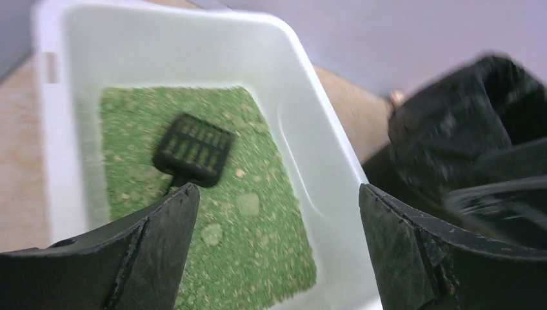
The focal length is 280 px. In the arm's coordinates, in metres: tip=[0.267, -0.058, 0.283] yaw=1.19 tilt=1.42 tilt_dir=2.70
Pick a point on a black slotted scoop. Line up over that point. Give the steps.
Black slotted scoop: at (192, 151)
Spot straight below the gripper: (195, 266)
Error right in the image ~ -0.032 m
Error up in the image ~ 0.145 m
Image right, in the arm's axes = (cos(yaw), sin(yaw)) = (cos(1.19), sin(1.19)) = (0.372, 0.928)
Image up, in the arm's axes = (-sin(yaw), cos(yaw)) = (-0.928, 0.372)
Move = error right * image right + error up * image up = -0.032 * (0.372, 0.928) + 0.145 * (-0.928, 0.372) = (-0.146, 0.024) m
New position = tip + move = (0.267, -0.058) + (-0.146, 0.024) = (0.121, -0.034) m
Distance to move = sqrt((-0.146)**2 + 0.024**2) = 0.148 m
Lined up before moving (within 0.02 m)? 0.148 >= 0.02, so no
